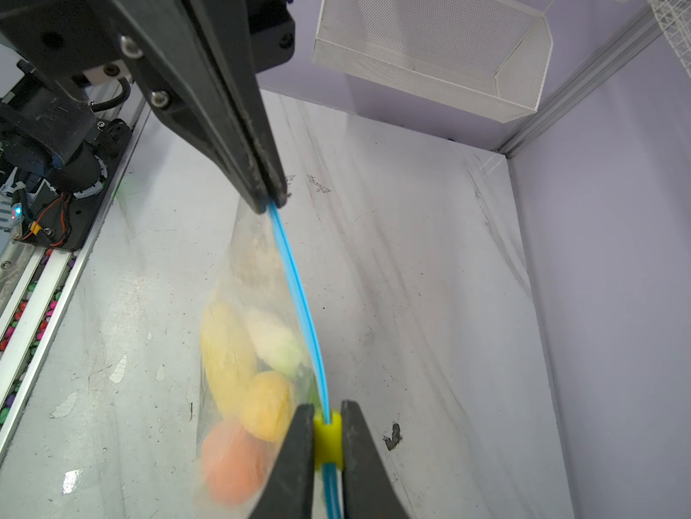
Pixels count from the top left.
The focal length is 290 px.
Which of the two, the surface at 96,215 or the surface at 517,43, is further from the camera? Answer in a sentence. Answer: Of the two, the surface at 96,215 and the surface at 517,43, the farther is the surface at 517,43.
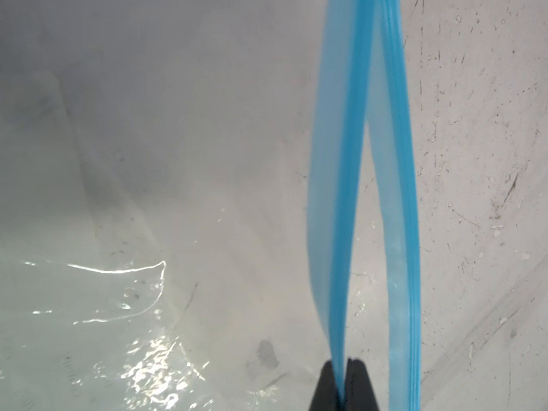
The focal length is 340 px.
Which of the two, the surface at 368,407 or the surface at 173,80, is further from the camera? Answer in a sentence. Answer: Of the two, the surface at 368,407 and the surface at 173,80, the farther is the surface at 173,80.
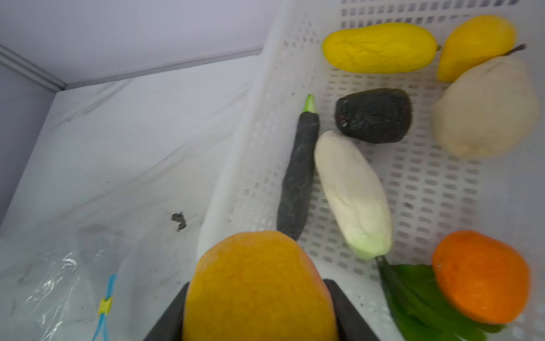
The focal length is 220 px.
Which of the two, the surface at 490,287 or the surface at 286,119, is further from the camera? Answer in a sentence. Answer: Of the two, the surface at 490,287 and the surface at 286,119, the farther is the surface at 286,119.
